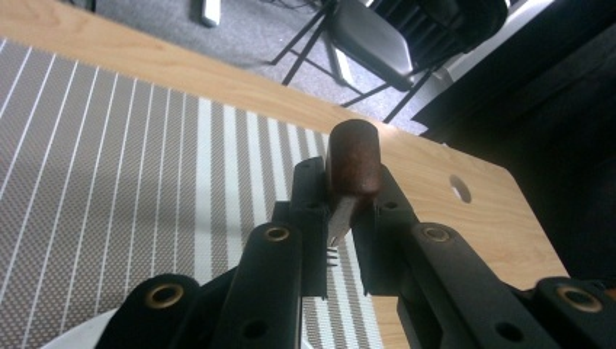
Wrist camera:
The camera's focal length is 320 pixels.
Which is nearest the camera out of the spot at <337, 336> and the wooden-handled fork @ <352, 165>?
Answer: The wooden-handled fork @ <352, 165> sits closer.
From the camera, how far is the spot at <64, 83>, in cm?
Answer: I'd estimate 21.8 cm.
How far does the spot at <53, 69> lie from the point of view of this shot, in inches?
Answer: Its depth is about 8.6 in.
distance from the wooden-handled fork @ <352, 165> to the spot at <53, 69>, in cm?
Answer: About 24.5 cm.
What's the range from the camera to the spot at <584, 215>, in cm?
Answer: About 115.8 cm.
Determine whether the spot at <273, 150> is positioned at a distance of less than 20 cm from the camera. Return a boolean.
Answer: False
